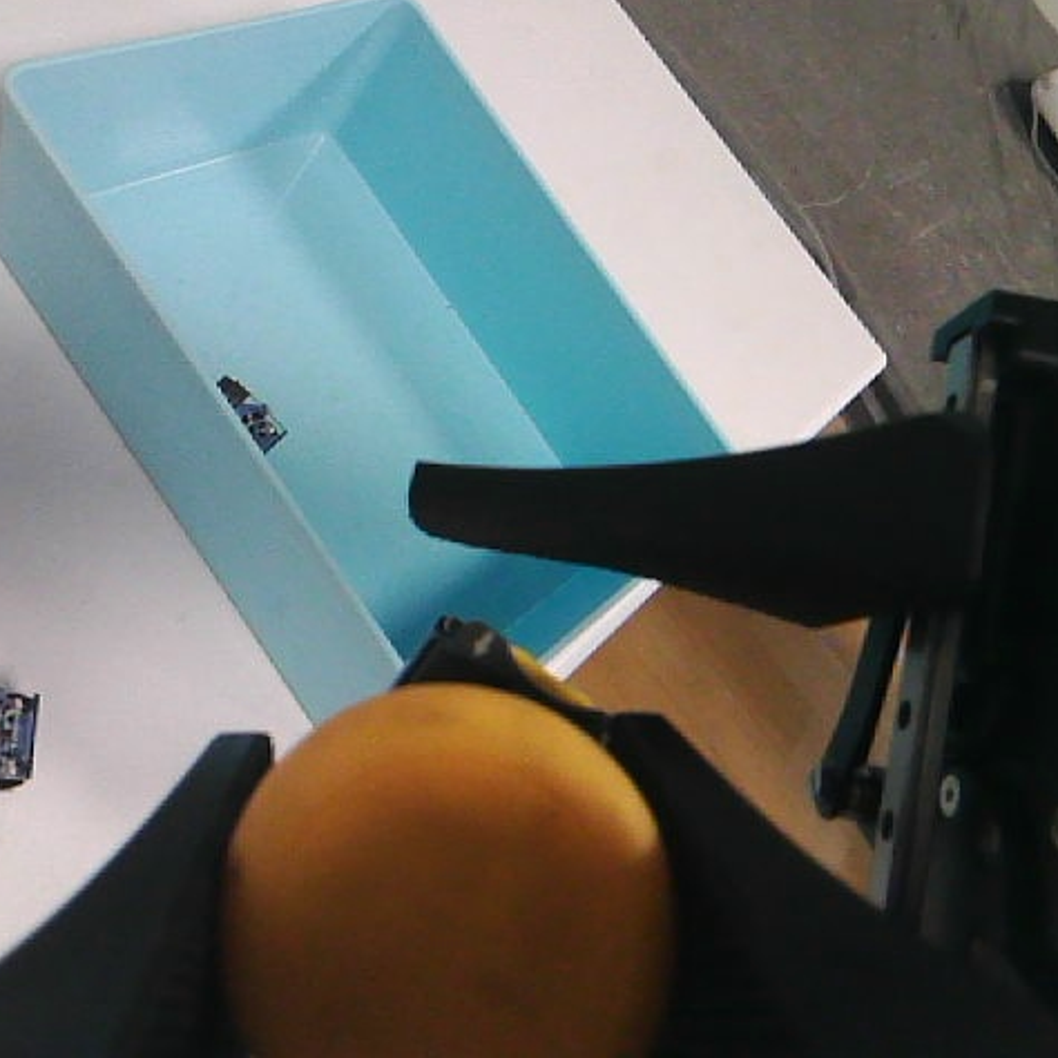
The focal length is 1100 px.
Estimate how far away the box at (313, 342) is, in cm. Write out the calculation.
True size ≈ 25.1 cm
Edges: (140, 459), (542, 188)
Size in pixels = sqrt((542 - 140)^2 + (459 - 188)^2) = 485 px
Depth = focal length * true size / size in pixels = 1100 * 25.1 / 485 = 56.9 cm
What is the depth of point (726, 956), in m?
0.09
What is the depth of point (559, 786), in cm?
9.8
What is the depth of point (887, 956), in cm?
7.9
